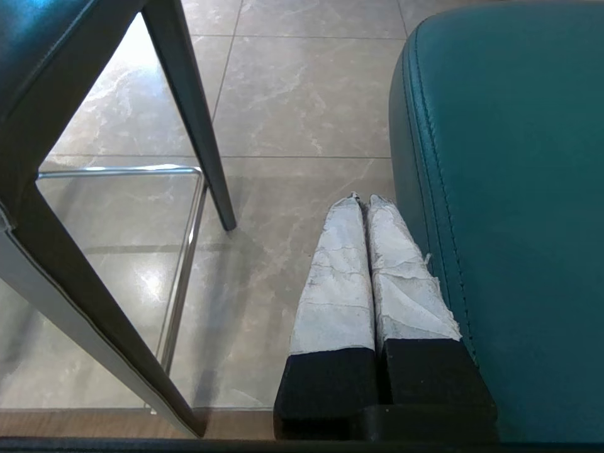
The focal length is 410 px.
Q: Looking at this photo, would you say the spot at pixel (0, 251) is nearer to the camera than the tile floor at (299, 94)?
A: Yes
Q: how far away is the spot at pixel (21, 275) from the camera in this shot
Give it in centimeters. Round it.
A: 30 cm
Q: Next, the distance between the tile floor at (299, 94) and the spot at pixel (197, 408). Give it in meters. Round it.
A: 0.90 m
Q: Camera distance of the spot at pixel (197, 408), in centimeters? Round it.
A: 71 cm
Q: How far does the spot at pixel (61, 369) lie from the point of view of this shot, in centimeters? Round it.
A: 76 cm
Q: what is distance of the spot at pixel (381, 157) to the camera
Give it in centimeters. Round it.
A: 106 cm
